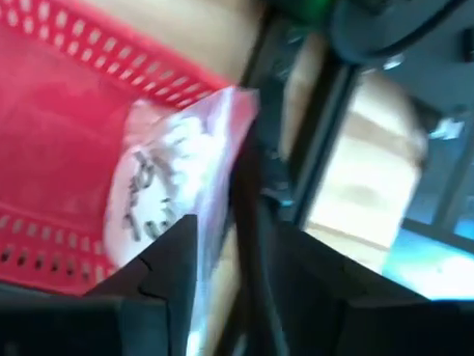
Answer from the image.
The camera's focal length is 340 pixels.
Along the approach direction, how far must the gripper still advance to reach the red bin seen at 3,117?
7.2 centimetres

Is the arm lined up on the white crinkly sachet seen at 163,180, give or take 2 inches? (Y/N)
Y

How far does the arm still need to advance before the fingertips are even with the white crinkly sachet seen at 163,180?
2.9 centimetres

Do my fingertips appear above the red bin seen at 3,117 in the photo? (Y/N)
N

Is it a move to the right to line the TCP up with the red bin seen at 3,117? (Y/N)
N

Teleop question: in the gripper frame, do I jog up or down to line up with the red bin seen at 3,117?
up

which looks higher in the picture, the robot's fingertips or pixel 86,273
the robot's fingertips

